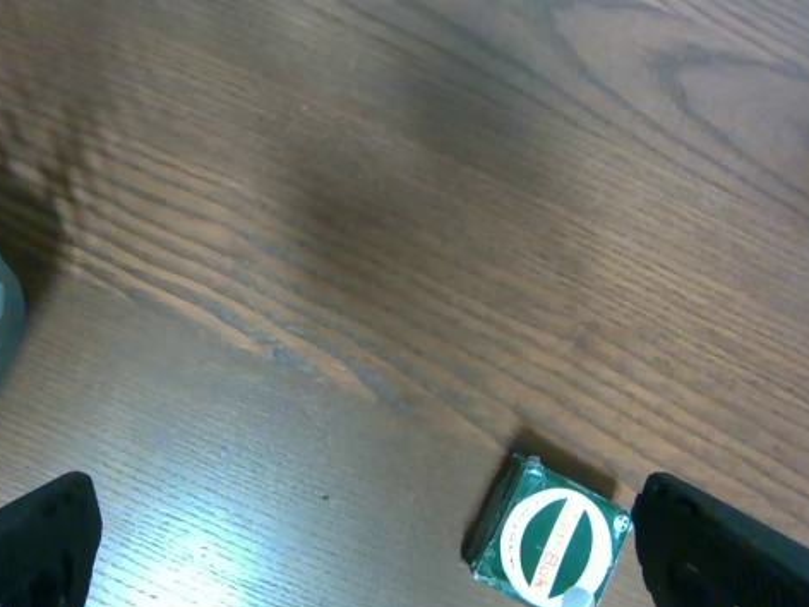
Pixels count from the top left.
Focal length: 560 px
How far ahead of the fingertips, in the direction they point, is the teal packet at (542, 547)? 11.8 centimeters.
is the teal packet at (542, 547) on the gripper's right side Yep.
